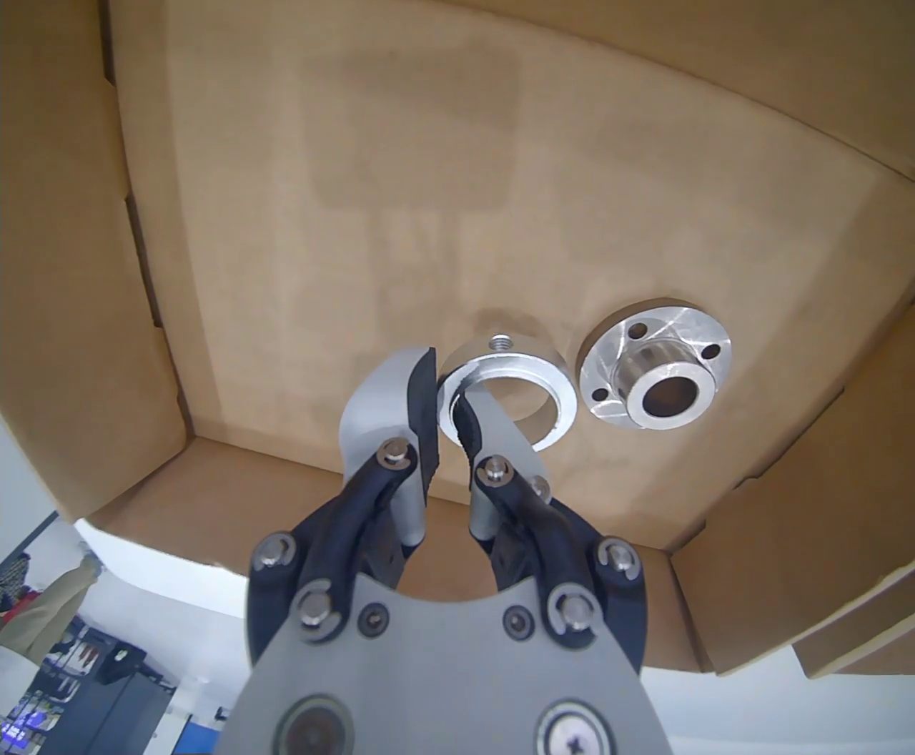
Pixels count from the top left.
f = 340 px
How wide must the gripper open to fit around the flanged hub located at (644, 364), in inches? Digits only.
2.3
